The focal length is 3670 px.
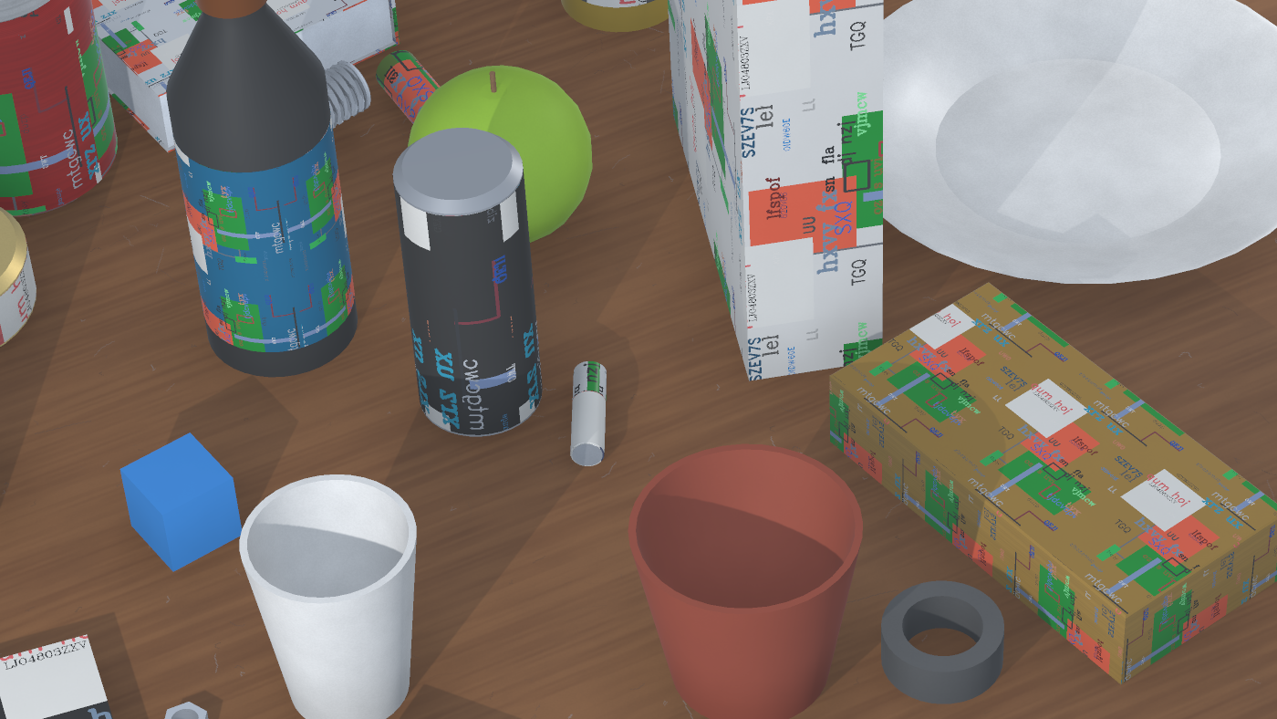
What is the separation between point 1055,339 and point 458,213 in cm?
25.9

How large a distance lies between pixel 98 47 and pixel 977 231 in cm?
40.5

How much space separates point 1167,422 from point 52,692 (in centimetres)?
46.2

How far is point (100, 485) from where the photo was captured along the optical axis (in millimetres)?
1554

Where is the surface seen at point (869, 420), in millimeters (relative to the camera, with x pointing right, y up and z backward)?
(95, -25, -1516)

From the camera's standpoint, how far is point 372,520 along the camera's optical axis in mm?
1438

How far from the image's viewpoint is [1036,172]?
1667 mm

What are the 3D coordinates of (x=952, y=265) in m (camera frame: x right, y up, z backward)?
(0.139, 0.041, -1.630)

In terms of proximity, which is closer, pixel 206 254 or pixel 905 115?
pixel 206 254

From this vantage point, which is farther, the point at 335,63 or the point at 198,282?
the point at 335,63

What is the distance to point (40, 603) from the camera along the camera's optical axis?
1.507 metres

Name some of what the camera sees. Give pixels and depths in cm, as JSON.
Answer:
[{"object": "box", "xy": [1056, 480], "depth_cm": 147.6}, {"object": "plate", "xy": [1080, 134], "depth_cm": 168.5}]

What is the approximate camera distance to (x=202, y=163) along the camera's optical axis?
59.85 inches

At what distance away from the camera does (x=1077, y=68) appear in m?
1.719

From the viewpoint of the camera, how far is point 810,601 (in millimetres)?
1382

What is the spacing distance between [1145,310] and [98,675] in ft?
1.584

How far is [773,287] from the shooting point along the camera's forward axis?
154.7cm

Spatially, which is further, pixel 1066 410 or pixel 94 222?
pixel 94 222
